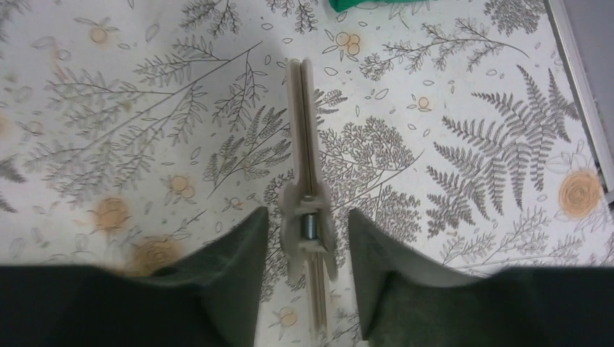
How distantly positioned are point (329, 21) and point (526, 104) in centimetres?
16.3

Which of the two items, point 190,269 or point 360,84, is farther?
point 360,84

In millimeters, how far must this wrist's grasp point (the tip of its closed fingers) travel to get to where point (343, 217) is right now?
75

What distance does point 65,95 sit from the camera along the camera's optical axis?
18.0cm

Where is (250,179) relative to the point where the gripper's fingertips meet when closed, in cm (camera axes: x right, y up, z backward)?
(-3.8, 1.7, -5.6)

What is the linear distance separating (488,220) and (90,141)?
0.281 m

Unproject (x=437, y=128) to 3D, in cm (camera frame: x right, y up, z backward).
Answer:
(9.2, 3.5, -22.5)

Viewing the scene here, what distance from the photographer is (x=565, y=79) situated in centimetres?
24.1

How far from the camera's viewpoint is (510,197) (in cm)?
24.3

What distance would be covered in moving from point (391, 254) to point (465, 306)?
44 millimetres

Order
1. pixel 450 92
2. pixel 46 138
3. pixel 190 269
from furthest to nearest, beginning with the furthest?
pixel 450 92 → pixel 46 138 → pixel 190 269

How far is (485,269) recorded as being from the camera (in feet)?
0.808

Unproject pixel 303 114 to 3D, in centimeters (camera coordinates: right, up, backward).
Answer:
(-0.5, 4.1, -20.7)

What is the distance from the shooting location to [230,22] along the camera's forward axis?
7.58 inches

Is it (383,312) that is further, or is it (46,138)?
(46,138)

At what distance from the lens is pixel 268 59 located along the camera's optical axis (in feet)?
0.653

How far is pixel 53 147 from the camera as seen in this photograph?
0.182 meters

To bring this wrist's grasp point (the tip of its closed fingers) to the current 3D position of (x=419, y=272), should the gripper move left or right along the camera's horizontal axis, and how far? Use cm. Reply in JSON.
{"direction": "right", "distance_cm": 2.7}

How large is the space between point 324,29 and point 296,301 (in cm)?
18.6

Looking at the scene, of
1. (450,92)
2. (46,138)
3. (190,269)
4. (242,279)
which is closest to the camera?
(190,269)

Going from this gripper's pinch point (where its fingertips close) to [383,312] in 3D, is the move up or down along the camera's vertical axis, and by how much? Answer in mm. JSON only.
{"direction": "down", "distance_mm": 21}

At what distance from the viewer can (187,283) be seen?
2.47 inches

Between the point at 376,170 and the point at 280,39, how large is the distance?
0.355 ft

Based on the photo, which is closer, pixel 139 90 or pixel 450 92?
pixel 139 90

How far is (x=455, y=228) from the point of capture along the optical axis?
237mm

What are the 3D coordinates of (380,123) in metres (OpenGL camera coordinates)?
(0.049, 0.037, -0.217)

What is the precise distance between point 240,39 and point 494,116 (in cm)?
19.0
